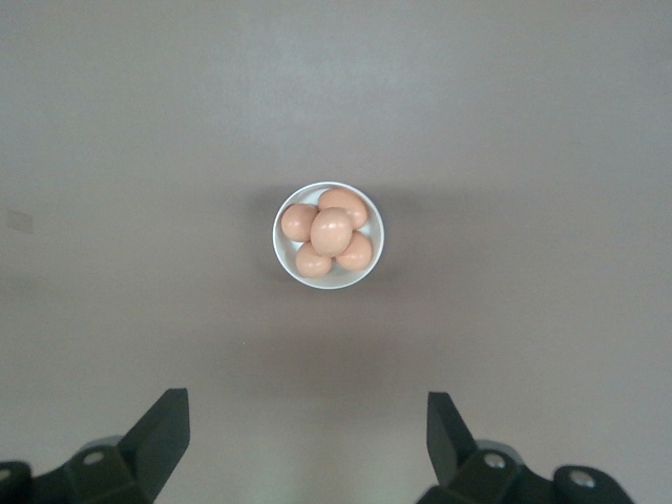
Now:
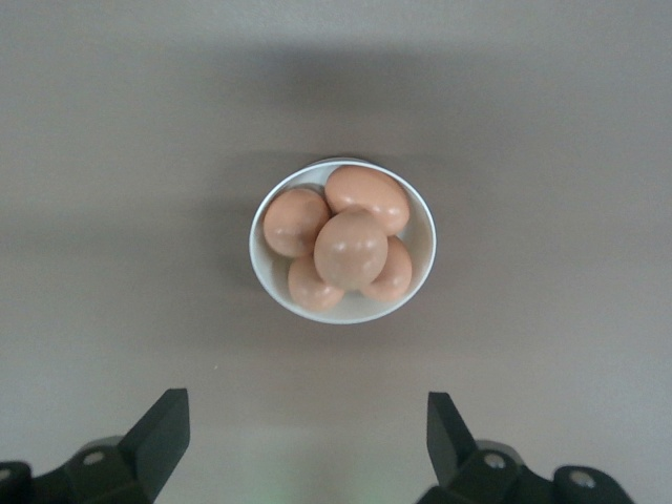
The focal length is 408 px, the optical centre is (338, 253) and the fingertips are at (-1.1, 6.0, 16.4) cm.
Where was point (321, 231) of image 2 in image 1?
[314, 220]
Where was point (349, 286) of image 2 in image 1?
[331, 255]
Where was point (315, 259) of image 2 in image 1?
[311, 239]
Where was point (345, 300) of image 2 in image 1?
[332, 272]
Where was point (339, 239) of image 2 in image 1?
[323, 222]
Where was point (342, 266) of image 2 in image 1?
[325, 239]
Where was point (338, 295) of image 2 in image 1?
[327, 267]
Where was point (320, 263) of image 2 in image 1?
[314, 240]
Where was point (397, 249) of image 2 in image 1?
[361, 237]
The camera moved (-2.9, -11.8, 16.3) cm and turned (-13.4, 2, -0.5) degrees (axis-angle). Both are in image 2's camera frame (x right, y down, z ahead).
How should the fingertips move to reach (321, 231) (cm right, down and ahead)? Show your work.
In image 1: (314, 220)
Lens distortion: small
With the camera's turn undone = (314, 220) rotated by (13.4, -2, 0.5) degrees = (299, 120)
Shift in y = 120 - 231 = -111 px
Pixels from centre = 120 - 253 = -133 px
Depth = (focal length × move down - pixels from centre × move ahead) / shift = (408 × (-11.8) - (-133) × 16.3) / (-111) = (-4814.4 - (-2167.9)) / (-111) = -2646.5 / (-111) = 23.8 cm
Right of the camera = (x - centre x) × depth / focal length = (321 - 338) × 23.8 / 408 = -1.0 cm
Down from the camera = (y - centre y) × depth / focal length = (231 - 253) × 23.8 / 408 = -1.3 cm
Offset = (right, down, depth) - fingertips = (-1.0, -1.3, 23.8) - (-1.1, 6.0, 16.4) = (0.1, -7.3, 7.4) cm
Would closing now pinch that exact spot? no
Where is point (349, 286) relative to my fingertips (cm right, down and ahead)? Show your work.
In image 1: (331, 255)
Lens distortion: small
With the camera's turn undone = (331, 255) rotated by (13.4, -2, 0.5) degrees = (317, 158)
Shift in y = 158 - 286 = -128 px
Pixels from centre = 158 - 253 = -95 px
Depth = (focal length × move down - pixels from centre × move ahead) / shift = (408 × (-11.8) - (-95) × 16.3) / (-128) = (-4814.4 - (-1548.5)) / (-128) = -3265.9 / (-128) = 25.5 cm
Right of the camera = (x - centre x) × depth / focal length = (349 - 338) × 25.5 / 408 = 0.7 cm
Down from the camera = (y - centre y) × depth / focal length = (286 - 253) × 25.5 / 408 = 2.1 cm
Offset = (right, down, depth) - fingertips = (0.7, 2.1, 25.5) - (-1.1, 6.0, 16.4) = (1.8, -3.9, 9.1) cm
Would closing now pinch that exact spot? no
